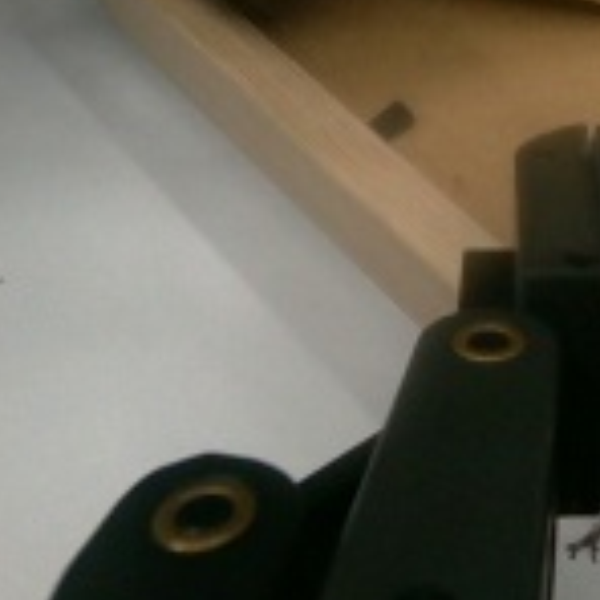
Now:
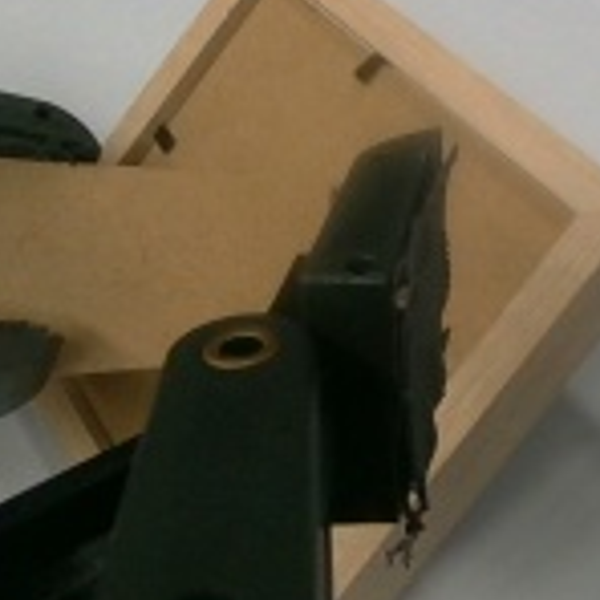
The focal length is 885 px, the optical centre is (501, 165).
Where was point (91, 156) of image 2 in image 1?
moved
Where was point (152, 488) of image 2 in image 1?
on the gripper
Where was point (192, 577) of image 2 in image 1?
on the gripper
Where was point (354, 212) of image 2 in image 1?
on the gripper
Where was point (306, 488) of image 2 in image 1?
on the gripper
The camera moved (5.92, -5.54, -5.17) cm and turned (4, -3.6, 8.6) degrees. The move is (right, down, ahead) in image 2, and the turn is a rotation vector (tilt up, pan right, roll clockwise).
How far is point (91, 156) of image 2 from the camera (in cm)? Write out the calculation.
Match in image 1: it moved, so can't triangulate
Depth ≈ 16.9 cm
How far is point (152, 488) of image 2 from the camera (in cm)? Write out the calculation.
Match in image 1: it moves with the camera, so can't triangulate
Depth ≈ 5.4 cm
